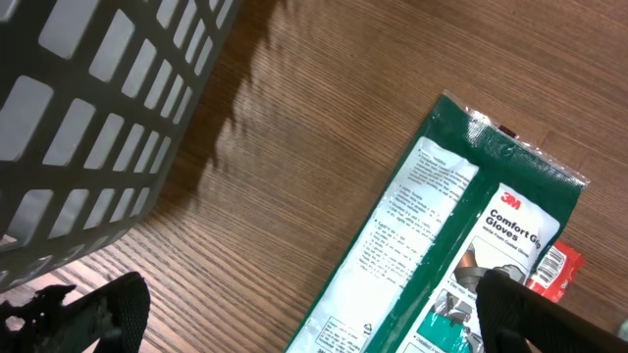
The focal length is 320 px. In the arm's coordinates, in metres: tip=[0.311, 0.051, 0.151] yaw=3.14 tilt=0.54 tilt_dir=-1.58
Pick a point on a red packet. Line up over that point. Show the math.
Red packet: at (561, 264)
Going straight down, the gripper lands at: (313, 236)
Error right in the picture ≈ 0.198 m
Error up in the picture ≈ -0.020 m
Picture right, in the arm's axes = (cos(yaw), sin(yaw)) = (cos(3.14), sin(3.14)) = (-1.000, 0.002)
Picture up, in the arm's axes = (-sin(yaw), cos(yaw)) = (-0.002, -1.000)
Move = error right * picture right + error up * picture up = 0.198 * (-1.000, 0.002) + (-0.020) * (-0.002, -1.000) = (-0.198, 0.020) m
Target = tip + move = (0.311, 0.051) + (-0.198, 0.020) = (0.113, 0.071) m
Distance to move = sqrt((-0.198)^2 + 0.020^2) = 0.199 m
Already lined up (within 0.02 m)? 0.199 >= 0.02, so no
